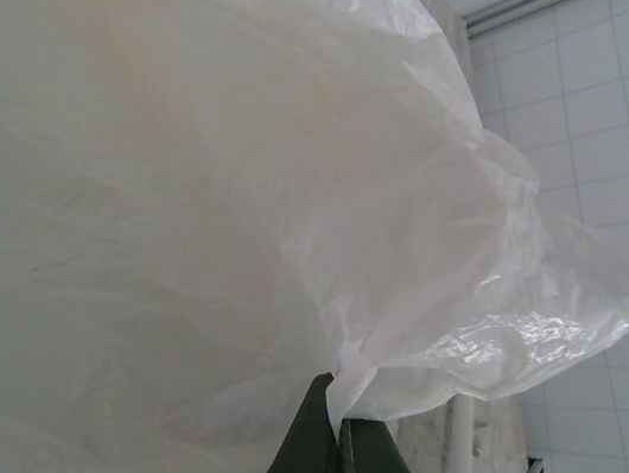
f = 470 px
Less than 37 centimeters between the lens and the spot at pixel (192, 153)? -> Yes.
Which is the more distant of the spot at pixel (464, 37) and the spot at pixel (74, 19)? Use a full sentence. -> In this photo, of the spot at pixel (464, 37) and the spot at pixel (74, 19), the more distant one is the spot at pixel (464, 37).
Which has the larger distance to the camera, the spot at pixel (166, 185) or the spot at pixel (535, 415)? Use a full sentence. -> Looking at the spot at pixel (166, 185) and the spot at pixel (535, 415), the one further back is the spot at pixel (535, 415).
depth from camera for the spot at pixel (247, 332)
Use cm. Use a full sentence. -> The spot at pixel (247, 332) appears at a camera distance of 27.3 centimeters.
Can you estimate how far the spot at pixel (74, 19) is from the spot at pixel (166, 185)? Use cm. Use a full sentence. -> The distance separating the spot at pixel (166, 185) and the spot at pixel (74, 19) is roughly 9.1 centimeters.
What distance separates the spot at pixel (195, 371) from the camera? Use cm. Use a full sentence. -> Seen from the camera, the spot at pixel (195, 371) lies at a depth of 25.3 centimeters.
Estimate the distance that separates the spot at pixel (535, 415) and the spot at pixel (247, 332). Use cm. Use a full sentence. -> The distance separating the spot at pixel (535, 415) and the spot at pixel (247, 332) is roughly 64.3 centimeters.
